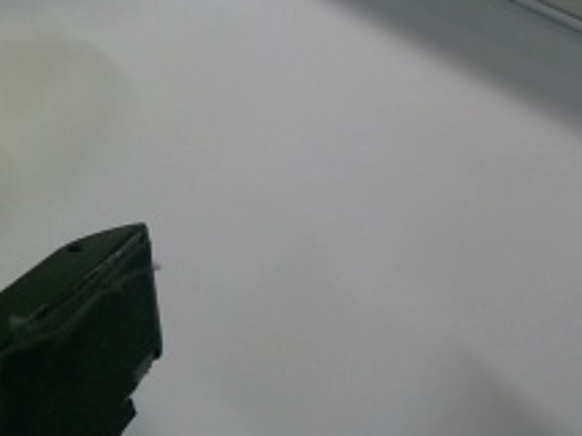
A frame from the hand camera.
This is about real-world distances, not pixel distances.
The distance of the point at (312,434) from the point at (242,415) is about 2.0cm.
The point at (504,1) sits 23.1cm from the camera.
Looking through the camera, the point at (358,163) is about 19.8cm away.
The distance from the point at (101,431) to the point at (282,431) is 8.1cm.
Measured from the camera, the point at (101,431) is 7.9cm away.
